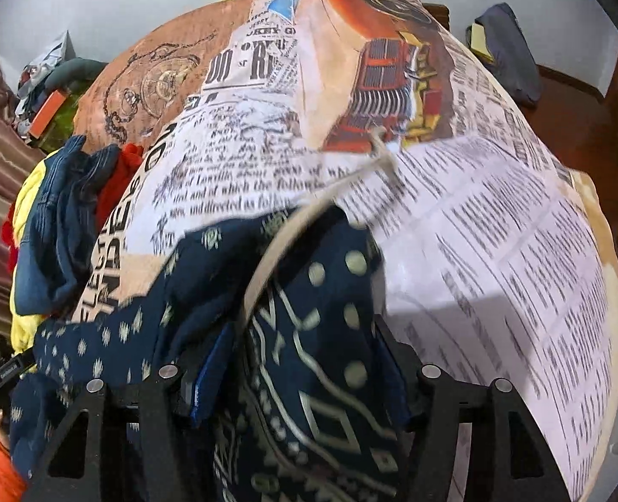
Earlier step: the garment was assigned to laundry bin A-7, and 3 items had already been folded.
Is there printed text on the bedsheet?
Yes, the sheet is covered in newspaper-style print.
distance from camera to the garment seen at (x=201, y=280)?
Judging by eye, the garment seen at (x=201, y=280) is 89 mm from the camera.
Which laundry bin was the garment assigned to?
Bin A-7
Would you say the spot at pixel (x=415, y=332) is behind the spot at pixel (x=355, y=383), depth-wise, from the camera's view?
Yes.
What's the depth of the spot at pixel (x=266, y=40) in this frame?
The distance from the camera to the spot at pixel (x=266, y=40) is 248 mm.
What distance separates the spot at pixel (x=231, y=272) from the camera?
From the viewpoint of this photo, the spot at pixel (x=231, y=272) is 94 mm away.
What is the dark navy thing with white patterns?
It is a piece of clothing or patterned fabric.
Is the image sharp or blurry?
Fairly sharp, slightly soft in places
